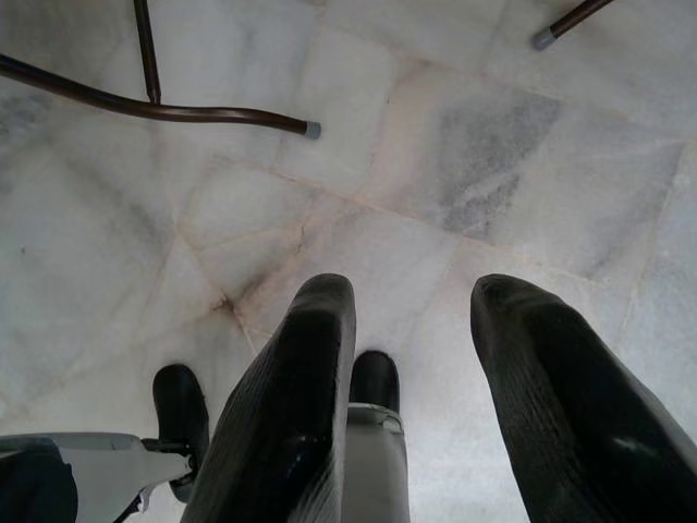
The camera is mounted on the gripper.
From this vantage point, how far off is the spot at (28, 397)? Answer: Approximately 68.9 cm
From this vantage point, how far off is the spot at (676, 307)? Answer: Approximately 62.2 cm
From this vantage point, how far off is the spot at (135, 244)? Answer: Approximately 70.7 cm
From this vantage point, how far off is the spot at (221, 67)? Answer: Approximately 74.2 cm
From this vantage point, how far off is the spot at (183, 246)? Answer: Approximately 69.8 cm
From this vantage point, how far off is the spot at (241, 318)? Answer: Approximately 67.4 cm
